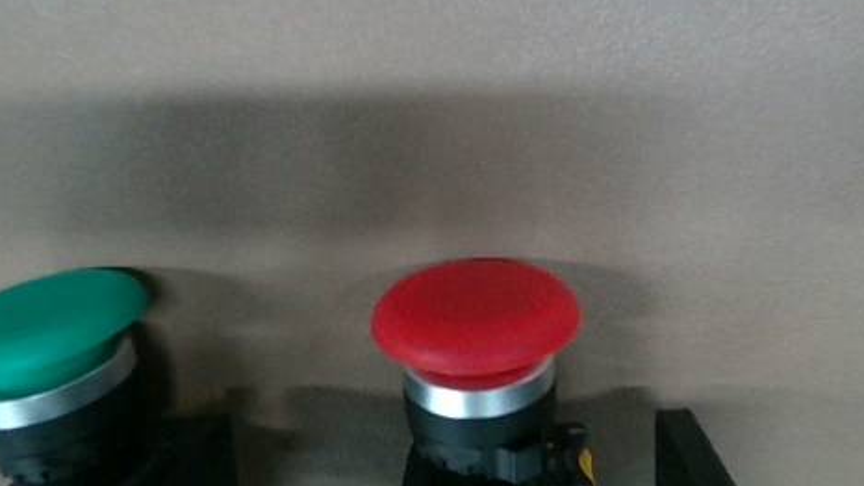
Keeping the gripper fixed, to line up with it the green-capped button at (28, 338) would have to be pushed in this view to the right.
If the red button at (473, 323) were picked up and set down at the green-capped button at (28, 338), it would have traveled across the image to the left.
